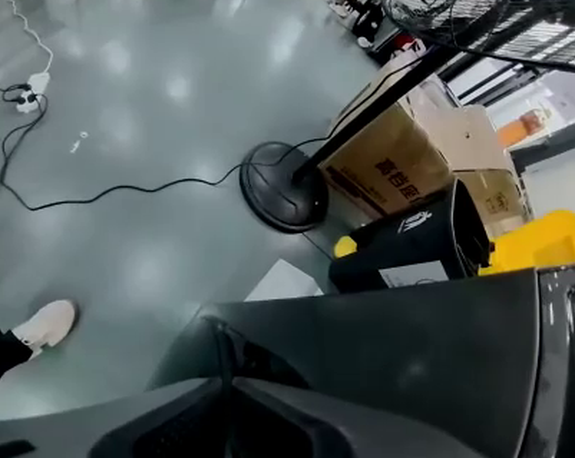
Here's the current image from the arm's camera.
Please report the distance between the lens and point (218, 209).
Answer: 77.2 centimetres
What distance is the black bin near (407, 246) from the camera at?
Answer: 65.2 centimetres
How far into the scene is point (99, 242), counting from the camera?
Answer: 51.7 centimetres
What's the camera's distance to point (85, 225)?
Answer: 50.6 centimetres
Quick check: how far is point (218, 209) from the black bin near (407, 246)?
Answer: 63.2 centimetres
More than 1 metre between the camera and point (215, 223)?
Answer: no
